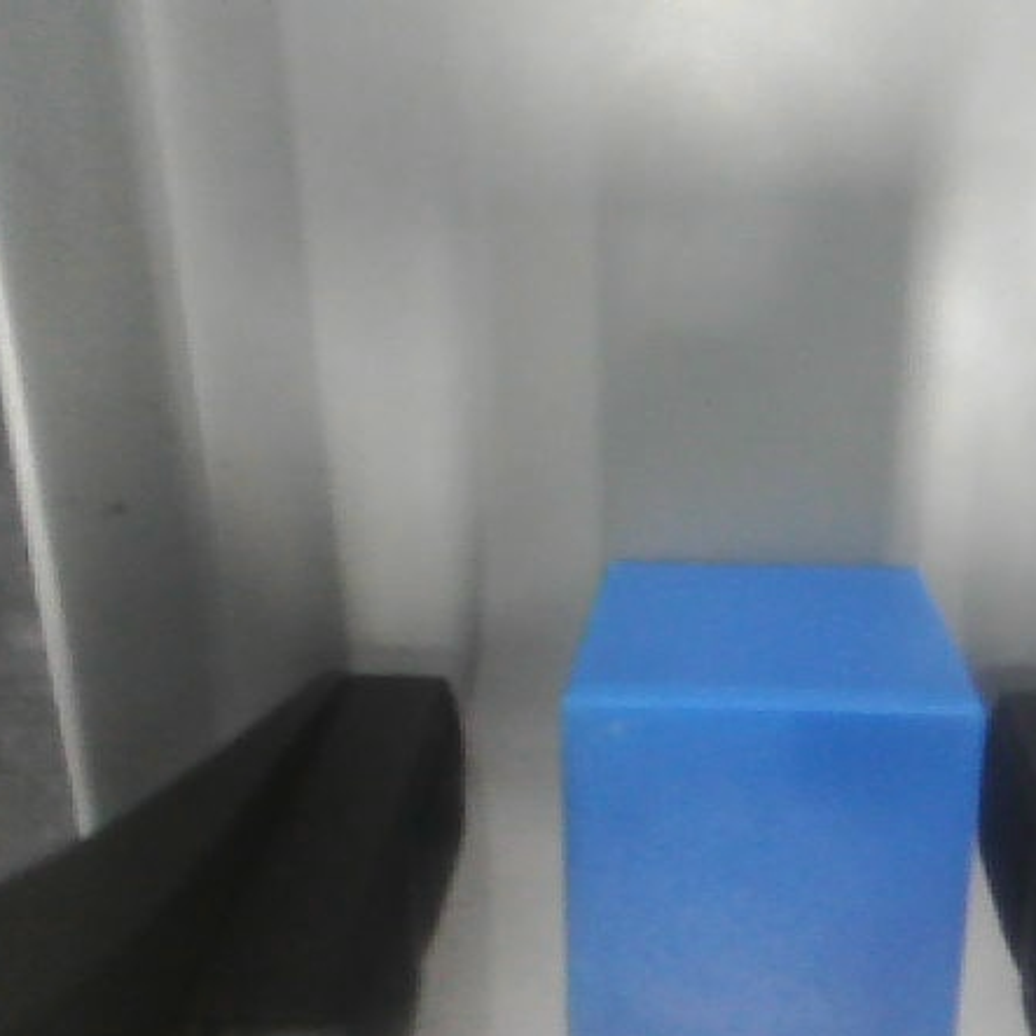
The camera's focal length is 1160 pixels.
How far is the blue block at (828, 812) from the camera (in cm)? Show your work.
Physical size ~ 3.4 cm
Endpoints: (568, 809), (977, 814)
Size in pixels = sqrt((977 - 568)**2 + (814 - 809)**2) = 409 px
Distance from the camera = focal length * physical size / size in pixels = 1160 * 3.4 / 409 = 9.6 cm
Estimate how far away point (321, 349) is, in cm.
11.7
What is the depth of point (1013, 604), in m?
0.126
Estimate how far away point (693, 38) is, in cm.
10.9
